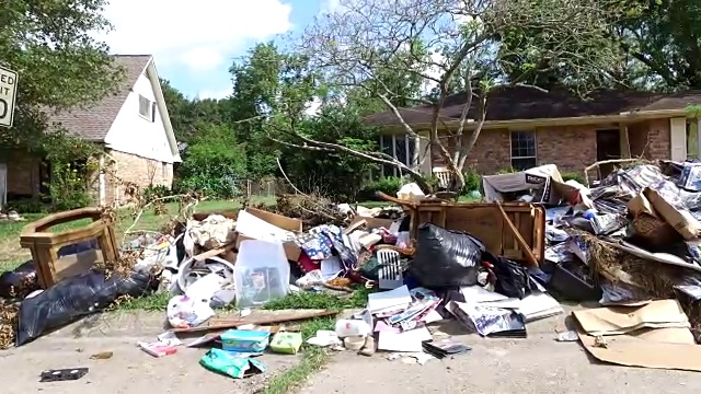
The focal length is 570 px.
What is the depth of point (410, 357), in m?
4.422
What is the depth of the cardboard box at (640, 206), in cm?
533.2
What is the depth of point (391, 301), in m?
5.145
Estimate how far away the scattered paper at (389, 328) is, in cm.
481.1
